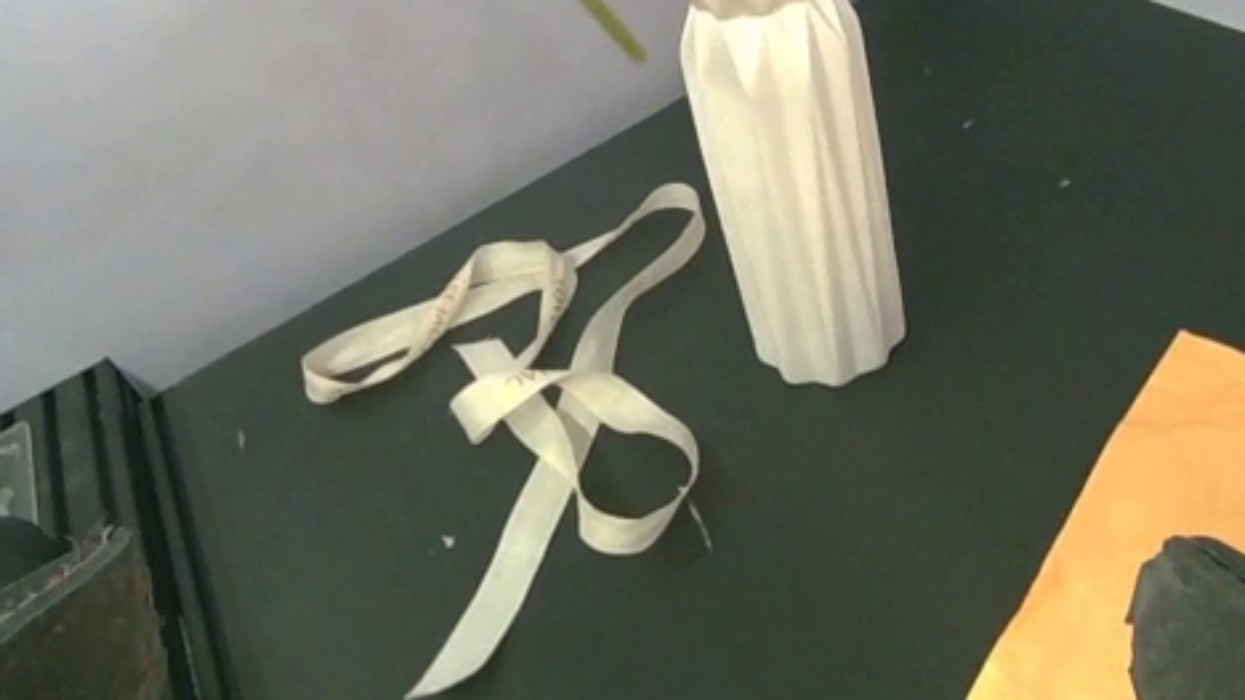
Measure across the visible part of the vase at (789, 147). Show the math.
Actual size ≈ 7.9 cm
Edges: (706, 166), (877, 128)
Apparent size = √((877 - 706)² + (166 - 128)²) = 175 px
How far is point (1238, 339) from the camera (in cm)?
49.6
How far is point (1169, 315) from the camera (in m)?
0.52
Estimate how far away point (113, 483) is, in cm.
63.4
